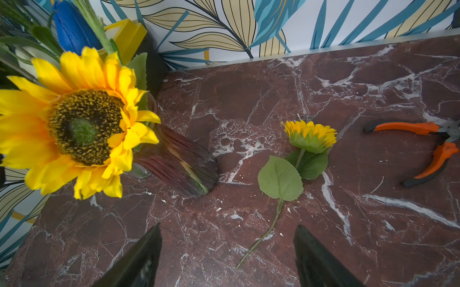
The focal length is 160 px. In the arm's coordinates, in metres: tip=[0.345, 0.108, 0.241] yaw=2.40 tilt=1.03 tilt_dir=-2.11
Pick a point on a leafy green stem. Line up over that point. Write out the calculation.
Leafy green stem: pixel (280, 200)
Going straight down, the gripper lands at: (267, 240)
Gap right in the picture ≈ 0.031 m
Gap up in the picture ≈ 0.057 m
Picture right, in the arm's axes = (cos(yaw), sin(yaw)) = (cos(2.40), sin(2.40)) = (-0.737, 0.675)
Picture up, in the arm's axes = (-sin(yaw), cos(yaw)) = (-0.675, -0.737)
Move = gap right · picture right + gap up · picture up = 0.031 · (-0.737, 0.675) + 0.057 · (-0.675, -0.737) = (-0.061, -0.021) m
Goal = tip + move = (0.345, 0.108) + (-0.061, -0.021) = (0.284, 0.087) m
Distance to move = √((-0.061)² + (-0.021)²) = 0.065 m
Lined up to begin with (within 0.02 m)? 0.065 ≥ 0.02, so no
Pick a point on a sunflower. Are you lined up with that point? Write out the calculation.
Sunflower: pixel (310, 136)
Going straight down, the gripper lands at: (267, 240)
Gap right in the picture ≈ 0.095 m
Gap up in the picture ≈ 0.143 m
Picture right, in the arm's axes = (cos(yaw), sin(yaw)) = (cos(2.40), sin(2.40)) = (-0.737, 0.675)
Picture up, in the arm's axes = (-sin(yaw), cos(yaw)) = (-0.675, -0.737)
Move = gap right · picture right + gap up · picture up = 0.095 · (-0.737, 0.675) + 0.143 · (-0.675, -0.737) = (-0.167, -0.041) m
Goal = tip + move = (0.345, 0.108) + (-0.167, -0.041) = (0.178, 0.067) m
Distance to move = √((-0.167)² + (-0.041)²) = 0.172 m
Lined up (within 0.02 m)? 0.172 ≥ 0.02, so no
